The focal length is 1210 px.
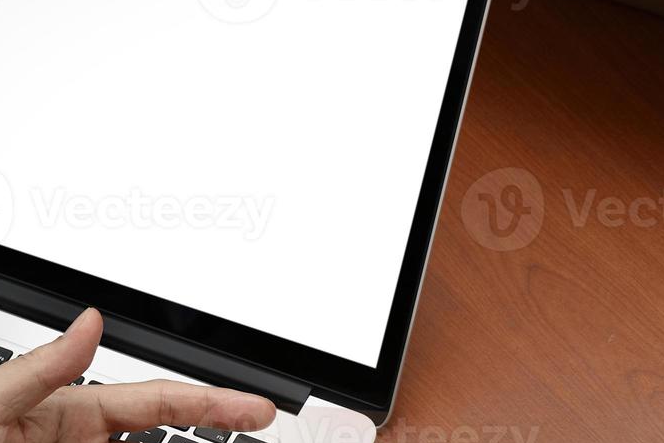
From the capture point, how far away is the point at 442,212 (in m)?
0.90

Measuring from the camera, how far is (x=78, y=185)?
0.81m

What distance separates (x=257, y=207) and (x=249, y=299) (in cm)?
6

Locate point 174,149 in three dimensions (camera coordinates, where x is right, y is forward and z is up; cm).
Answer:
(-10, 80, 5)

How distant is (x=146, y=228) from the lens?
802 millimetres

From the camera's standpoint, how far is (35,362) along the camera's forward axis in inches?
27.7

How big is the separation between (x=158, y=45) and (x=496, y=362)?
0.31m

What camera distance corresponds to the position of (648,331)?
0.84 meters

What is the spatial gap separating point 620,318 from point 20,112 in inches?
17.2

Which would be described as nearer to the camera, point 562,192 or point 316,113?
point 316,113

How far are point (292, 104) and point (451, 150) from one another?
0.11 m

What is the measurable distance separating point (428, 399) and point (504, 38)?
32 cm

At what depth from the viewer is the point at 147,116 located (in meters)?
0.80

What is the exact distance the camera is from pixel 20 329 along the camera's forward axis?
2.72 feet

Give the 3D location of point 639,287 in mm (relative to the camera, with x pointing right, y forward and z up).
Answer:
(216, 857, -47)

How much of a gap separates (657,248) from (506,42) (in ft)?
0.71

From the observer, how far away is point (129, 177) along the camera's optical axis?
805mm

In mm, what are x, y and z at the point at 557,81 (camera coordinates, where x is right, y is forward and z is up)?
(177, 960, 110)

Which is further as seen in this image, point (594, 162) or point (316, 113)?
point (594, 162)

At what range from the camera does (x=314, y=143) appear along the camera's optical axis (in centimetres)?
77
